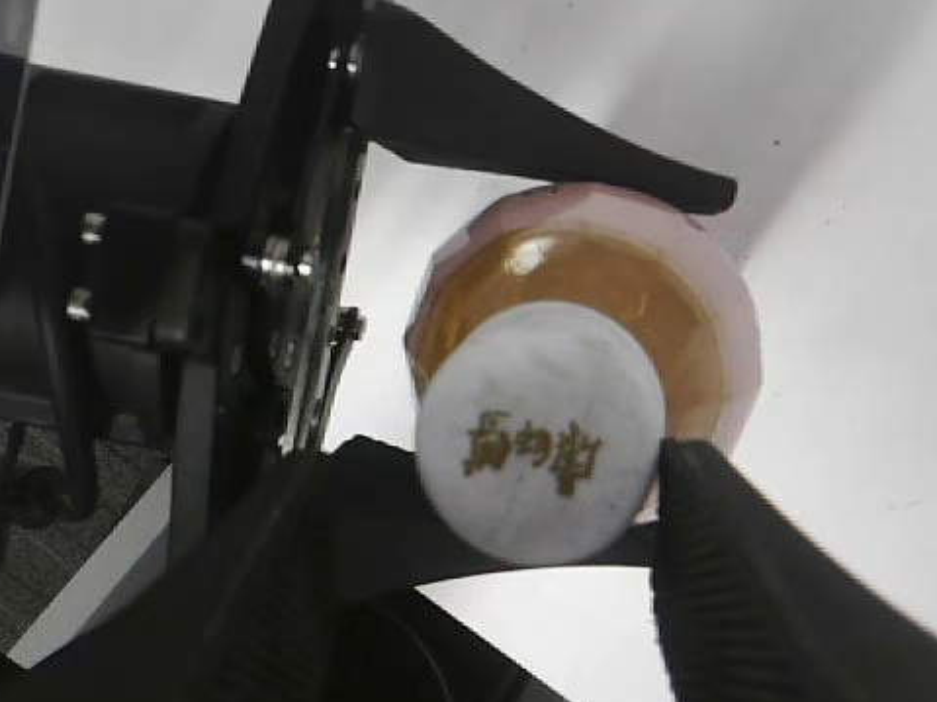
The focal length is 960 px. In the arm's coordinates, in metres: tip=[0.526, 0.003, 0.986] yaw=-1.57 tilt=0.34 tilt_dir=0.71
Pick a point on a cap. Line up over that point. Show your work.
Cap: at (540, 429)
Going straight down, the gripper lands at: (495, 520)
Offset right in the picture ≈ 0.006 m
Offset up in the picture ≈ 0.014 m
Picture right, in the arm's axes = (cos(yaw), sin(yaw)) = (cos(-1.57), sin(-1.57)) = (0.001, -1.000)
Picture up, in the arm's axes = (-sin(yaw), cos(yaw)) = (1.000, 0.001)
Move = offset right × picture right + offset up × picture up = 0.006 × (0.001, -1.000) + 0.014 × (1.000, 0.001) = (0.014, -0.006) m
Target = tip + move = (0.526, 0.003) + (0.014, -0.006) = (0.540, -0.003) m
Distance to move = √(0.014² + (-0.006)²) = 0.015 m
Lined up already (within 0.02 m)? 0.015 < 0.02, so yes
